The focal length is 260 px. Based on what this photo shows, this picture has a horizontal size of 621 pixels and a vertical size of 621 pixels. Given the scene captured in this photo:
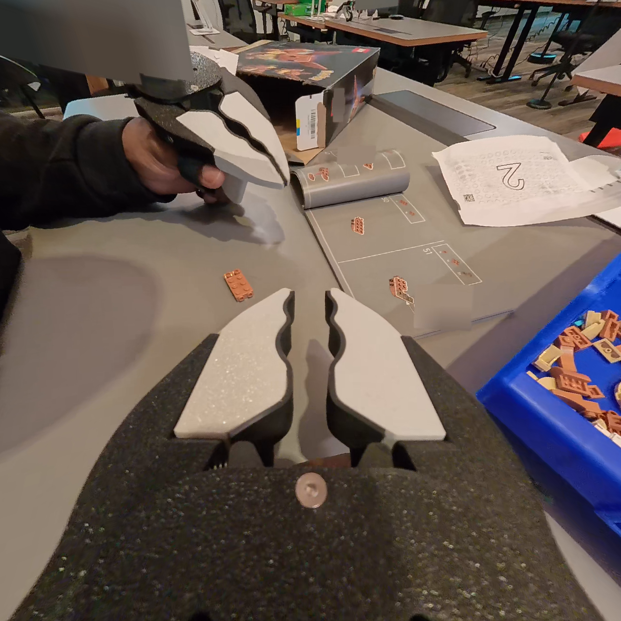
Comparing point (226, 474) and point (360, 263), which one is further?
point (360, 263)

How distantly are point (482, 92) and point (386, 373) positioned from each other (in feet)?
15.665

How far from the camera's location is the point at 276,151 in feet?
0.685

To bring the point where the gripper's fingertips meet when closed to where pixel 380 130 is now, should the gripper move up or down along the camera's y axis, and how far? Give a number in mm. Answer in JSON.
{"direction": "up", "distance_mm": 302}

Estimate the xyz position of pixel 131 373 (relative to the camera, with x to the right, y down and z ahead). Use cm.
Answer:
(-12.8, 4.5, 18.6)

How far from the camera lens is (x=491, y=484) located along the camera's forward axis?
2.16 inches

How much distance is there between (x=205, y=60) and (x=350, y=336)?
27.8 centimetres

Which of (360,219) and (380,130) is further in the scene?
(380,130)

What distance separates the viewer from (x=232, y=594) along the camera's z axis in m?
0.038

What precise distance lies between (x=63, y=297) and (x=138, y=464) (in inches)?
10.00

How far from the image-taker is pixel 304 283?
0.237 m

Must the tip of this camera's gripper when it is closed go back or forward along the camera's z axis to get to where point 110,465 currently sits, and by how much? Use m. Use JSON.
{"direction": "back", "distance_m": 0.088}

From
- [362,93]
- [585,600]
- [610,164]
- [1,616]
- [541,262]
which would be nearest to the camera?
[585,600]

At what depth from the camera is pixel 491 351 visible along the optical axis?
7.60 inches

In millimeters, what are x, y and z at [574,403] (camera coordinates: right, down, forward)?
(162, 57, 159)

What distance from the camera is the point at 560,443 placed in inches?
4.55

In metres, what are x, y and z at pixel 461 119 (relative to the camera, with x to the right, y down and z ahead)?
(0.277, -0.349, 0.477)

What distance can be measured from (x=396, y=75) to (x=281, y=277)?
2.459 feet

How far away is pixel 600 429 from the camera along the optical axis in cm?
15.0

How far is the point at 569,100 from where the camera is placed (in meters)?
3.050

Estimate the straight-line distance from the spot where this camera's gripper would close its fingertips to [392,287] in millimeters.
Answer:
112

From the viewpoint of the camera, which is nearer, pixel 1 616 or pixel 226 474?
pixel 226 474

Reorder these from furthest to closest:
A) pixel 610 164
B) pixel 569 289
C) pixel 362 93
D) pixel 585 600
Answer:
1. pixel 362 93
2. pixel 610 164
3. pixel 569 289
4. pixel 585 600

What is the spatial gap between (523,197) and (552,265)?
0.108 m

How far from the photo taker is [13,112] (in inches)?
95.70

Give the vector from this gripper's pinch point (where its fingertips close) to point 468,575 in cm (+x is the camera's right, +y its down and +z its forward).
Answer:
(2.5, 5.1, -10.4)

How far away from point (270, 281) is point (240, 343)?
0.505 feet
